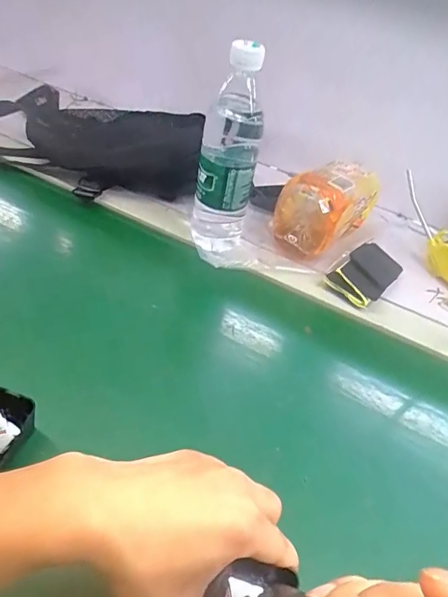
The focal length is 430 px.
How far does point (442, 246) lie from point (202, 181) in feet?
1.050

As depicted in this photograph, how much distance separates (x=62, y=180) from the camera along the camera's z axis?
0.608m

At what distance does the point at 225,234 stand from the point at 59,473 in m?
0.373

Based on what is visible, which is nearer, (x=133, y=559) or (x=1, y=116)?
(x=133, y=559)

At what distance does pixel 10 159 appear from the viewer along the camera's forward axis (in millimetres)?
622

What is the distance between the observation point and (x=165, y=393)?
612 mm

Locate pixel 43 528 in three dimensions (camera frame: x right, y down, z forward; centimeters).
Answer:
(-8.4, 10.7, 20.3)

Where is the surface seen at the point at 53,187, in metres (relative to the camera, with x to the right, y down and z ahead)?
(-0.238, -0.155, 0.608)

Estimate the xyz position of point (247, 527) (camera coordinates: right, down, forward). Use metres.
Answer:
(0.012, 0.121, 0.229)

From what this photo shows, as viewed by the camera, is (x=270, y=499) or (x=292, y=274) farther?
(x=292, y=274)

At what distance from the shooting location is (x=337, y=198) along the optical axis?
503mm

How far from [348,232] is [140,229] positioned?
0.283 m

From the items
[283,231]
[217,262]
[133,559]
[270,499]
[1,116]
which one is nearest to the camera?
[133,559]

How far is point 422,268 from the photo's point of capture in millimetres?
578

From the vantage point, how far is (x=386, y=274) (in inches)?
21.60

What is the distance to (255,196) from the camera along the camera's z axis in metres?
0.629

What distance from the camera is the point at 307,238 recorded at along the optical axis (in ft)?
1.744

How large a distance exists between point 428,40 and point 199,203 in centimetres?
48.2

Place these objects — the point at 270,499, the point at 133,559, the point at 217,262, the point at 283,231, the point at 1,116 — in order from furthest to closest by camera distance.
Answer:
the point at 1,116 > the point at 283,231 > the point at 217,262 > the point at 270,499 > the point at 133,559

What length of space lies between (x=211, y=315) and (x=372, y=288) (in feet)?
0.674

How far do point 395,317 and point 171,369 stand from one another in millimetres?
300

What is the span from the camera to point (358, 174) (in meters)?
0.557

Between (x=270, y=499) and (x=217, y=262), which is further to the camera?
(x=217, y=262)
